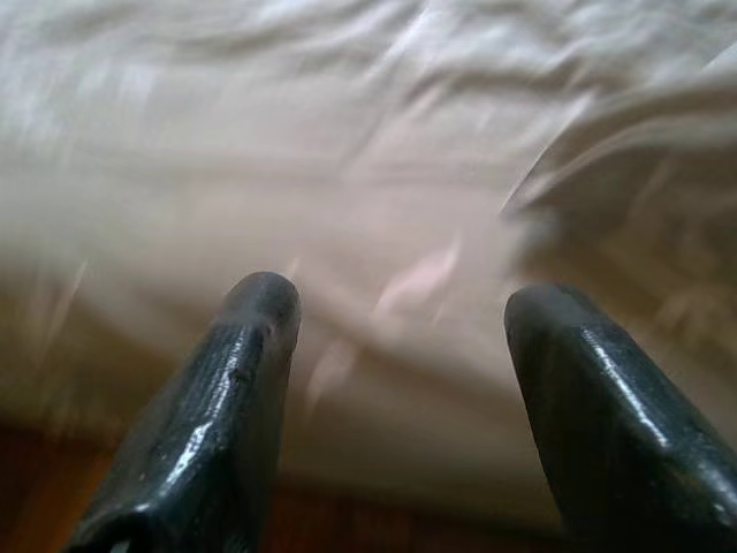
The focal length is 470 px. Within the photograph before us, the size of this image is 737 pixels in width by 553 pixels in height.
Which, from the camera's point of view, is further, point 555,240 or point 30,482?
point 30,482

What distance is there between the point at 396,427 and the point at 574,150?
0.20 meters

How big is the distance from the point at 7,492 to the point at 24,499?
0.111ft

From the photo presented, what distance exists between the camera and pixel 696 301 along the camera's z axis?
282 millimetres

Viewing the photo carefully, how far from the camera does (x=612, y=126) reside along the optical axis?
0.27 m

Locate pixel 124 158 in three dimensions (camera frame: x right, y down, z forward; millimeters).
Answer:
(-190, -90, 354)

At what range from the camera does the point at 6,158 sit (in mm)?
353

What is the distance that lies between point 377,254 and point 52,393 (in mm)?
291

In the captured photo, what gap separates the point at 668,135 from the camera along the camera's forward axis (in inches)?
10.05

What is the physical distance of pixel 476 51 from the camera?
0.43 m

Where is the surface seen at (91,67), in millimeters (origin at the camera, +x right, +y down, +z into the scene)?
(-251, -185, 411)

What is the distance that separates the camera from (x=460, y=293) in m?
0.30

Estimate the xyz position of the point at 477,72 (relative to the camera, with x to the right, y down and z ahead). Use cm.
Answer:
(9.4, -18.3, 41.8)

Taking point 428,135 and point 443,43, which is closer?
point 428,135

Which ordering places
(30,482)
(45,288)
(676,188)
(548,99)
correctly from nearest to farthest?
(676,188) < (45,288) < (548,99) < (30,482)

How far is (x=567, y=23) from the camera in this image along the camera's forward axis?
462 mm

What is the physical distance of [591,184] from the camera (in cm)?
29.4

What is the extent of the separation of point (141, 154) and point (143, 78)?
95 mm

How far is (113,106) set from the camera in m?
0.39

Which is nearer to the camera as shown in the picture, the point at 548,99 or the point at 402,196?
the point at 402,196

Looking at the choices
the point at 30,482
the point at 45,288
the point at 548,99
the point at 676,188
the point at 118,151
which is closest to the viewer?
the point at 676,188

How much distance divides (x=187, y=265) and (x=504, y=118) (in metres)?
0.28

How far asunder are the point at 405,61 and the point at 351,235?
20.2 cm
